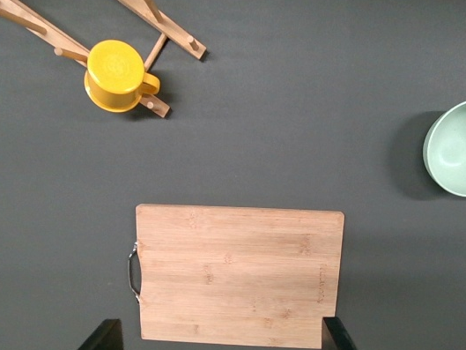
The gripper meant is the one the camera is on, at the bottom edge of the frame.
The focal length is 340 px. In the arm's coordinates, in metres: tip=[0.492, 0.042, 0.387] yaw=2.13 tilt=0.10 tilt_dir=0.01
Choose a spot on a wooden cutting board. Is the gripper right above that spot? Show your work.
Wooden cutting board: pixel (235, 275)
Spot straight below the gripper: (251, 207)
Offset right in the image ≈ -0.028 m
Offset up in the image ≈ -0.114 m
Image right, in the arm's axes = (cos(yaw), sin(yaw)) = (cos(2.13), sin(2.13)) = (-0.531, 0.848)
Image up, in the arm's axes = (-sin(yaw), cos(yaw)) = (-0.848, -0.531)
Move = offset right × image right + offset up × image up = -0.028 × (-0.531, 0.848) + (-0.114) × (-0.848, -0.531) = (0.112, 0.037) m
New position = tip + move = (0.492, 0.042) + (0.112, 0.037) = (0.604, 0.079) m
Distance to move = √(0.112² + 0.037²) = 0.118 m
Lined up (within 0.02 m)? 0.118 ≥ 0.02, so no
